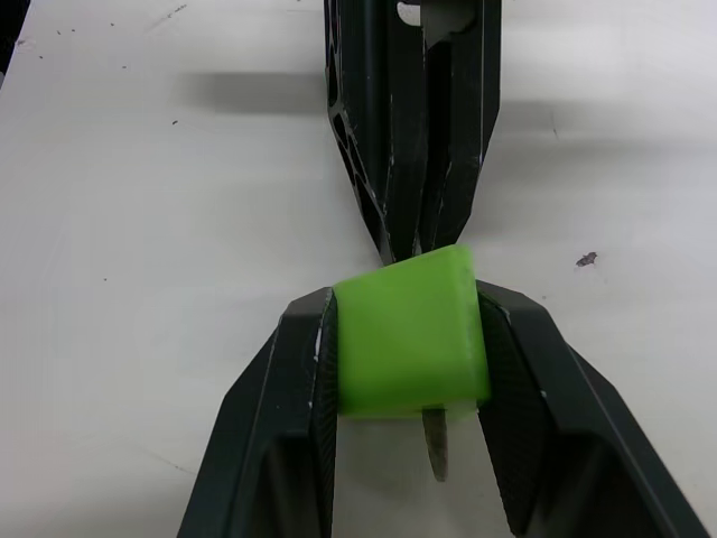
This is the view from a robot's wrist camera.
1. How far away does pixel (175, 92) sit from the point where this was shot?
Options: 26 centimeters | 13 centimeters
13 centimeters
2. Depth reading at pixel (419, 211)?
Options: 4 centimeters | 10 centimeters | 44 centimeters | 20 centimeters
10 centimeters
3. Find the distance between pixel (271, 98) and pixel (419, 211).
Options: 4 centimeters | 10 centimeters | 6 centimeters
6 centimeters
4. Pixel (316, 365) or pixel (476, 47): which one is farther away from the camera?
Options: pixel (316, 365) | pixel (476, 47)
pixel (476, 47)
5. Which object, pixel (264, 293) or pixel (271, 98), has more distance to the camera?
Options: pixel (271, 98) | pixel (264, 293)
pixel (271, 98)
